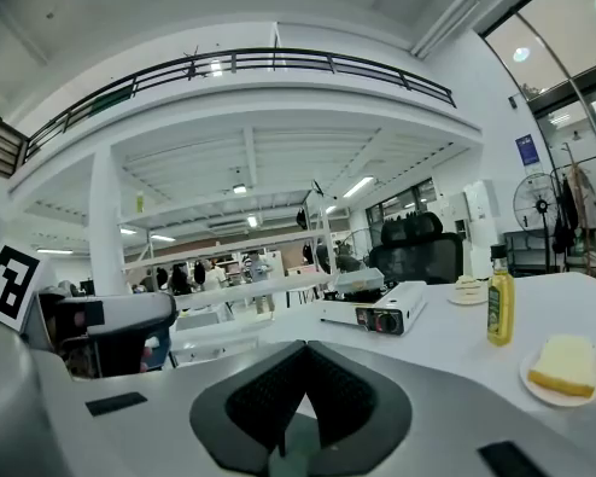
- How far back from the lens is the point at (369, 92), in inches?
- The depth is 66.4 inches.
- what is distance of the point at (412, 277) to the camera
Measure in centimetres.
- It's 86.9 centimetres away.
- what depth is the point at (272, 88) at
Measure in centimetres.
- Estimated at 156.1 centimetres.
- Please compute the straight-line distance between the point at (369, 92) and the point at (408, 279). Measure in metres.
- Close to 2.056 metres.
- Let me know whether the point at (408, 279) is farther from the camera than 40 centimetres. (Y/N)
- Y.
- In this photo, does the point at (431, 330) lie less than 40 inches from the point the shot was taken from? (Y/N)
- Y.
